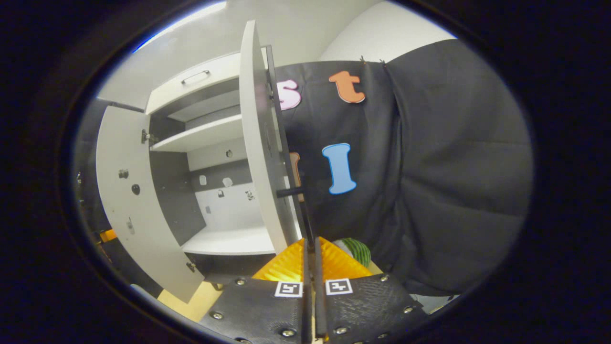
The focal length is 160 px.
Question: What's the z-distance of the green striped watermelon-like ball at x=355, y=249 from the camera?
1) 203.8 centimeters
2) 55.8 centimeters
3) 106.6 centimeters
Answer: 2

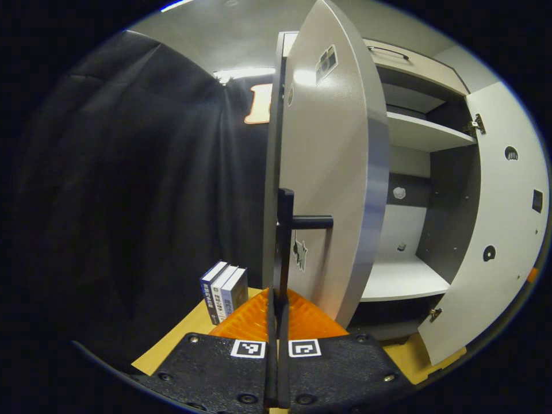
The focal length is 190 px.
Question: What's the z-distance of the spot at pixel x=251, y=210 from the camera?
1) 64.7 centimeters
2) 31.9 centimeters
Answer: 2

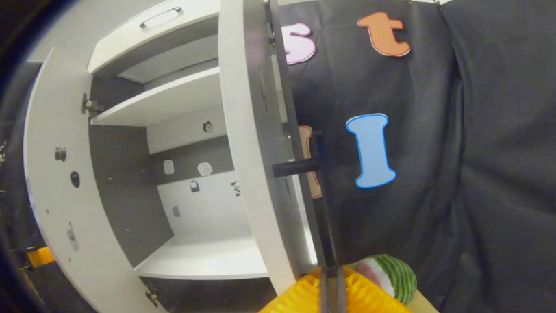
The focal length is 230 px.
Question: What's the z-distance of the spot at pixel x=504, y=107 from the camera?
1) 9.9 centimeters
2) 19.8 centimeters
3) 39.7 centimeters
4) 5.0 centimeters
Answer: 3

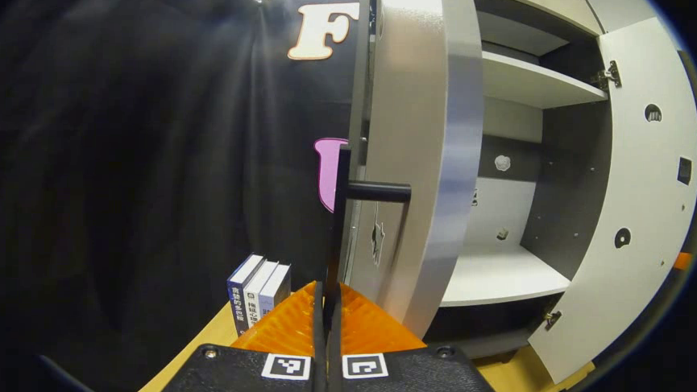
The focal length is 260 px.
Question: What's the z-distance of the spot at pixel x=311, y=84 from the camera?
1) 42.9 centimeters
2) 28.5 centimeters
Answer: 2

